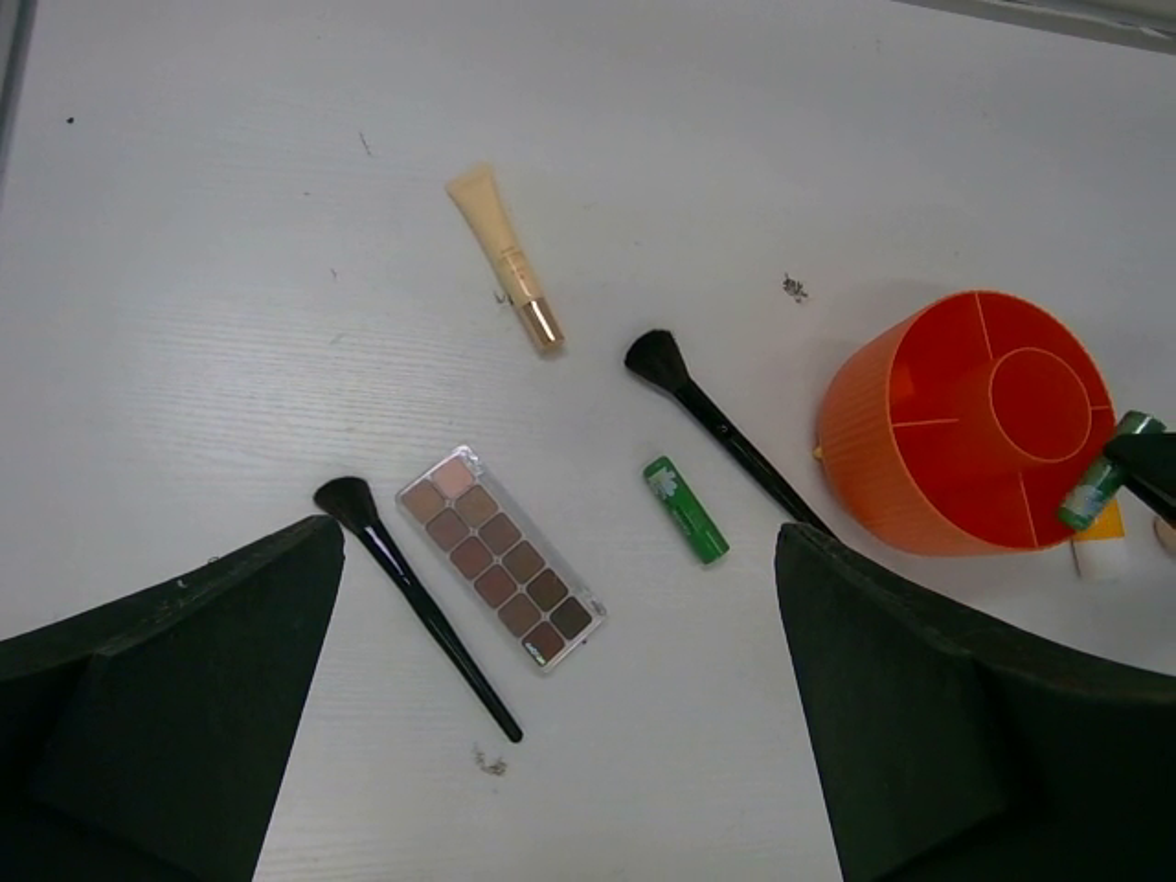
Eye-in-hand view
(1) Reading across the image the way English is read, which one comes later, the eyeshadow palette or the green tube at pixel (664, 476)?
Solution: the green tube
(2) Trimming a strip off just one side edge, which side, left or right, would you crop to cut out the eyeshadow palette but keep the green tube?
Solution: left
